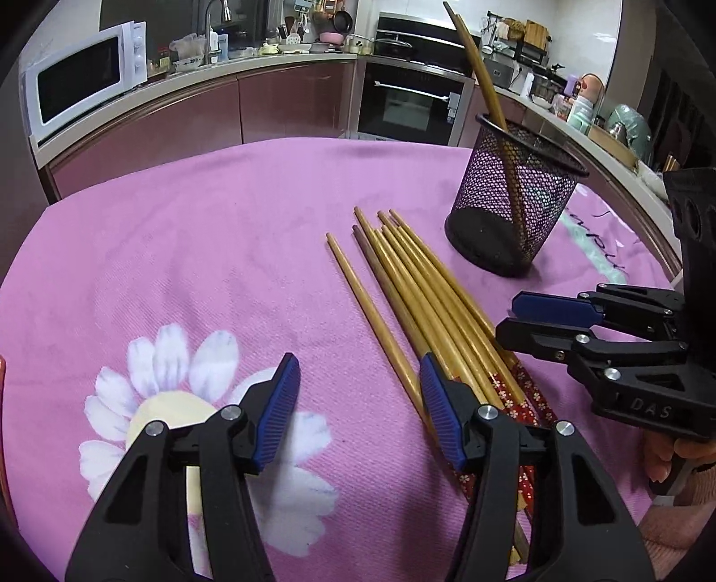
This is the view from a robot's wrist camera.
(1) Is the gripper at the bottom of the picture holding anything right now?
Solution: No, its jaws are open and don't appear to be gripping anything.
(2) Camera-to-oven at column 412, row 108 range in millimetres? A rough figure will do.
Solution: 1788 millimeters or so.
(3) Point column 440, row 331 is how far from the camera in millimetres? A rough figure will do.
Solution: Roughly 128 millimeters from the viewpoint.
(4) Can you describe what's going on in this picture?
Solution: An open gripper is over a pink flowered tablecloth with a bunch of chopsticks and a black mesh cup on it, while a second gripper is at the right and a kitchen counter with a microwave and oven is in the background.
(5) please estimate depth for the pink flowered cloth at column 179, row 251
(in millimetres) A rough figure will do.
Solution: It's 149 millimeters away.
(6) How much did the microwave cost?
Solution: Can't tell from the photo.
